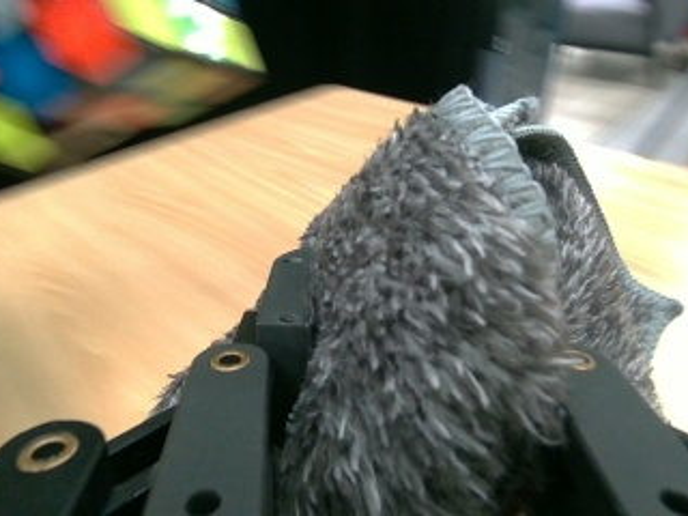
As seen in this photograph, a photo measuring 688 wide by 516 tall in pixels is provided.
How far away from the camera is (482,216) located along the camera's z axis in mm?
68

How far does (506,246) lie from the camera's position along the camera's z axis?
0.07 meters

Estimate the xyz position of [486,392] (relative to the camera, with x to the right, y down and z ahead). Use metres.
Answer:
(0.018, 0.017, 0.060)

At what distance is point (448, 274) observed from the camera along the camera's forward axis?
0.213ft

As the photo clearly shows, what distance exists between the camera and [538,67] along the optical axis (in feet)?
5.74

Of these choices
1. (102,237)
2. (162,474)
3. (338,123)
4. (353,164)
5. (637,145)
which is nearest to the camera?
(162,474)

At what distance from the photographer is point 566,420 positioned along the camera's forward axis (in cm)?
6.3

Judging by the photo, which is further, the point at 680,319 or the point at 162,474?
the point at 680,319

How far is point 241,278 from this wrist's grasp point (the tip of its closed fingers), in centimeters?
21.6

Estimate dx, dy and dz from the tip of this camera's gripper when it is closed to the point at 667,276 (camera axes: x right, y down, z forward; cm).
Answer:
(20.2, 0.5, 19.1)

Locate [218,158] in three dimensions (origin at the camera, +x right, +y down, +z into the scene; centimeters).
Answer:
(-13.0, -10.4, 48.2)

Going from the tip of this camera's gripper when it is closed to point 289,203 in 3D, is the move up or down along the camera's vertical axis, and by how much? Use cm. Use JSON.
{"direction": "up", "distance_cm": 5.3}

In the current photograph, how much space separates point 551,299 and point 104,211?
41.0 centimetres

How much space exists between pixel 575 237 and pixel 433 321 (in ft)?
0.23

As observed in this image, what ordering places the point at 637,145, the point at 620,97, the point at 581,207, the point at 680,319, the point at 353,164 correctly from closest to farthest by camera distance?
1. the point at 581,207
2. the point at 680,319
3. the point at 353,164
4. the point at 637,145
5. the point at 620,97

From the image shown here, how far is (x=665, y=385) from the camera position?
9.17 inches

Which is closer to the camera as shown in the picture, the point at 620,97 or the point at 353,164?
the point at 353,164

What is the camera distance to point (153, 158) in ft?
1.61

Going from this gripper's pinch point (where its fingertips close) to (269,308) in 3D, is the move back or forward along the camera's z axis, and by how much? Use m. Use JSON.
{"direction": "back", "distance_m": 0.030}

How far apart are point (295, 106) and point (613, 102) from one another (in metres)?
2.43

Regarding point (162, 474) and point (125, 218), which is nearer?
point (162, 474)

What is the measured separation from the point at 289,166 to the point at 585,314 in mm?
381

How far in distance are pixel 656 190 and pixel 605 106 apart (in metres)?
2.40

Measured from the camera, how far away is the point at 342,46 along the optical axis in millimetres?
1436

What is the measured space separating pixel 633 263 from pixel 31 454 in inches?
13.73

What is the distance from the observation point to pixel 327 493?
0.206 ft

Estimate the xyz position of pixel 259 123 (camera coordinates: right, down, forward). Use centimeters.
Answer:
(-10.3, -16.2, 56.1)
